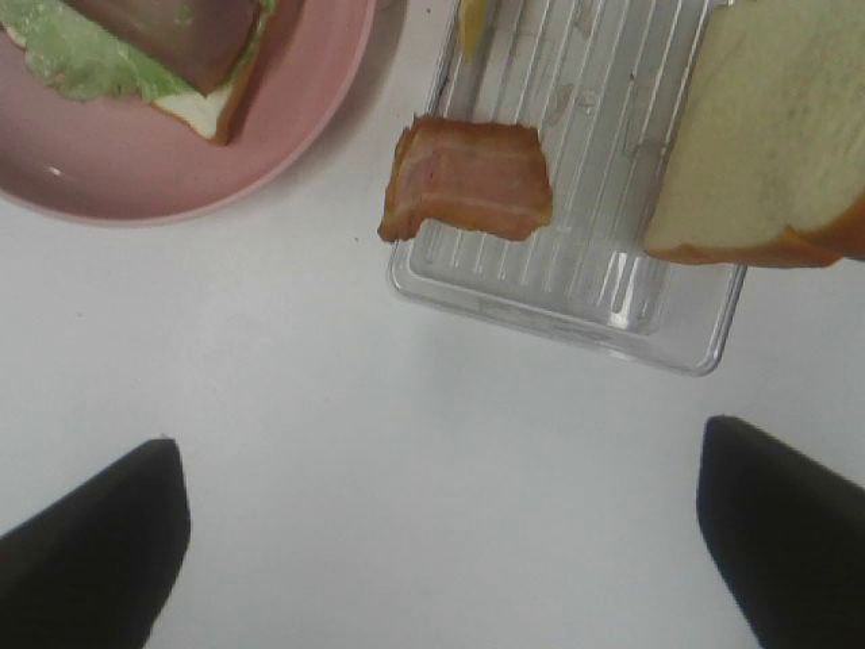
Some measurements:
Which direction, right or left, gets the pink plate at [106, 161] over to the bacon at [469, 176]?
right
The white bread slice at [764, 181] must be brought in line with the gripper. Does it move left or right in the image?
left
